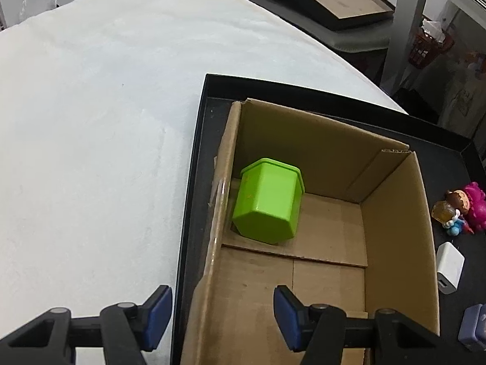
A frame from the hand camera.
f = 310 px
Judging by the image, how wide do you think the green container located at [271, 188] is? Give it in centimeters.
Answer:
Measured across, the green container located at [271, 188] comes to 4.8 cm.
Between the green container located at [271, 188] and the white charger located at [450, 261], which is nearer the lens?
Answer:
Weighing the white charger located at [450, 261] against the green container located at [271, 188] for camera distance, the nearer is the green container.
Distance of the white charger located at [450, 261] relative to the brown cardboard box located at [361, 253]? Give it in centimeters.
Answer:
The distance separating the brown cardboard box located at [361, 253] and the white charger located at [450, 261] is roughly 12.1 cm.
